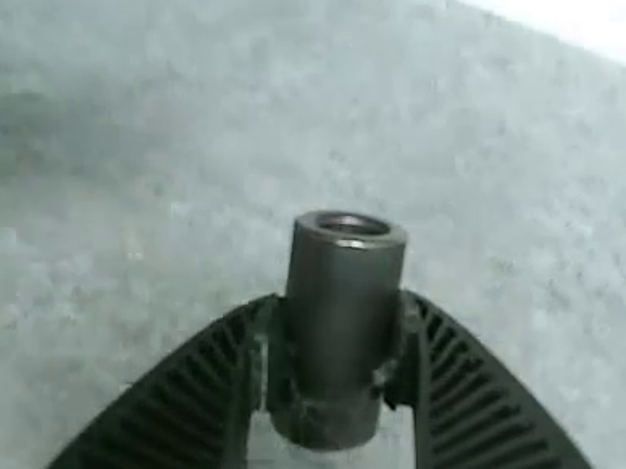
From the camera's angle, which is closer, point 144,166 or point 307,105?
point 144,166

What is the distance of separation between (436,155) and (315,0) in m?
0.178

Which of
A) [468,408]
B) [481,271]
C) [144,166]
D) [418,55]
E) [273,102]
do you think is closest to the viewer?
[468,408]

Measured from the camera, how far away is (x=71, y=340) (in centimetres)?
25.9

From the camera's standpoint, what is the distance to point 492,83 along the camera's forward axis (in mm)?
412

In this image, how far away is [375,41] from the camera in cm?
43.9

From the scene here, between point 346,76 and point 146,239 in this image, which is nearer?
point 146,239

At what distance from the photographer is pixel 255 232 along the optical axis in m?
0.304

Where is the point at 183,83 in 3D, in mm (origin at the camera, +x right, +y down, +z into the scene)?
(-69, -81, 388)

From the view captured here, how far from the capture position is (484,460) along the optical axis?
0.297 feet

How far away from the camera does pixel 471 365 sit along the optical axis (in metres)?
0.108

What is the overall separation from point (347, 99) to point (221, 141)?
0.253 ft

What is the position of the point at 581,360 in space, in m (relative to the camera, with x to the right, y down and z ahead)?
(0.099, 0.046, 0.265)

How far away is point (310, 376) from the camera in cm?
12.2

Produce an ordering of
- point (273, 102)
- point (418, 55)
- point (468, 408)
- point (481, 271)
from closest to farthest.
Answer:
point (468, 408) → point (481, 271) → point (273, 102) → point (418, 55)

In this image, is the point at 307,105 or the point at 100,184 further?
the point at 307,105

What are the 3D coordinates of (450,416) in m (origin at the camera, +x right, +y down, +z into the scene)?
(0.019, 0.024, 0.099)

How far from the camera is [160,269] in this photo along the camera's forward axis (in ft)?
0.936

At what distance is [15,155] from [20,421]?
0.456 feet

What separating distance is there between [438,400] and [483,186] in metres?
0.248

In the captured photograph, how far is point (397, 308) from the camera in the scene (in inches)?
4.90

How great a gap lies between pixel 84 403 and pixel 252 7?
0.972 ft
